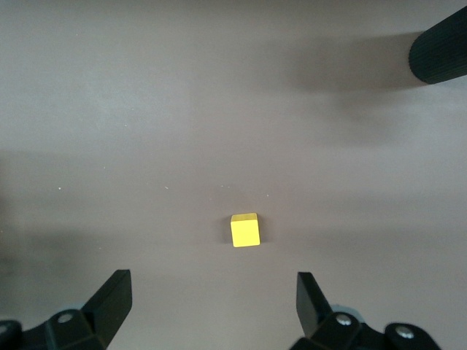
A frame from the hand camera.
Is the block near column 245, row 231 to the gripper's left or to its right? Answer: right
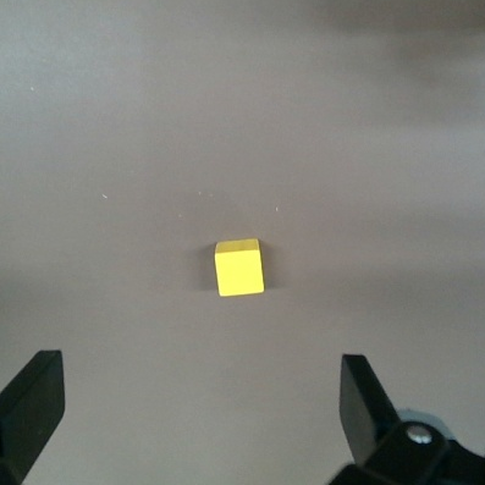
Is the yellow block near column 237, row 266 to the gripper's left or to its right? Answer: right
